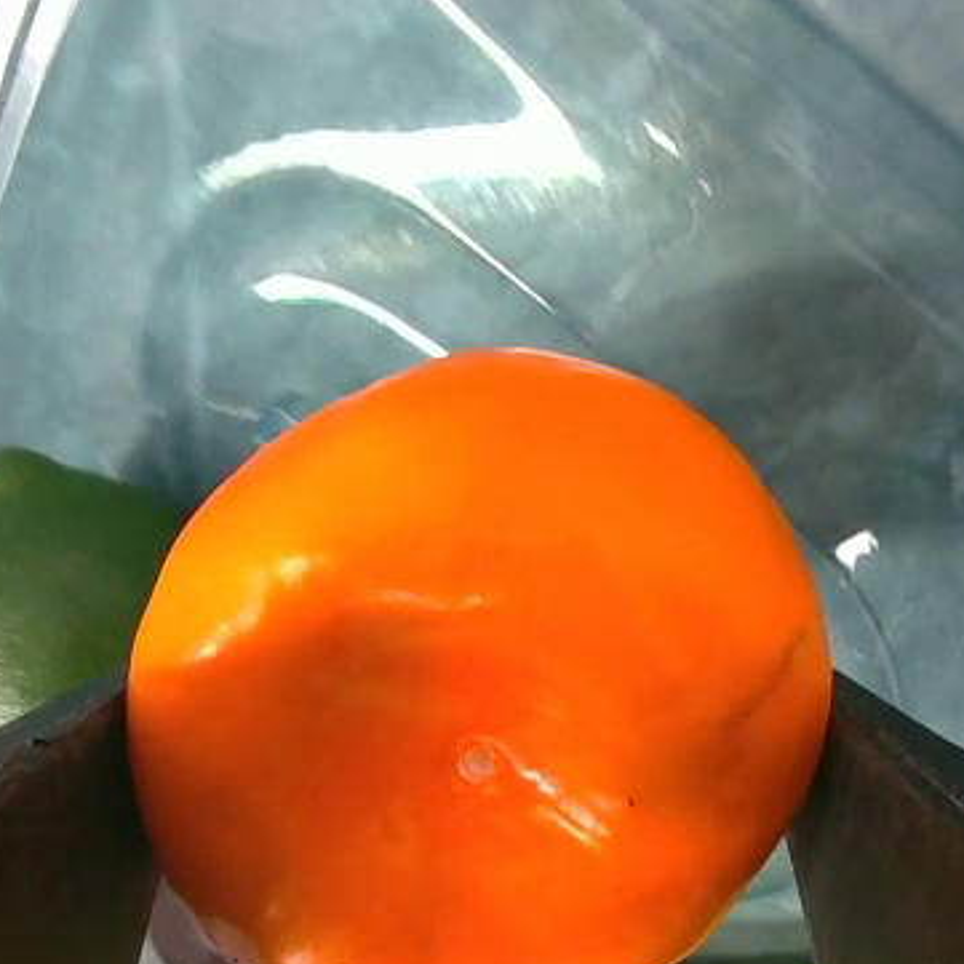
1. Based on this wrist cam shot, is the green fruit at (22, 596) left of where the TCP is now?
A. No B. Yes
B
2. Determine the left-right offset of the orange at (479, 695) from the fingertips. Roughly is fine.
Right by 2 millimeters.
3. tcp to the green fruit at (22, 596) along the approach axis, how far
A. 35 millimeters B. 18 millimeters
A
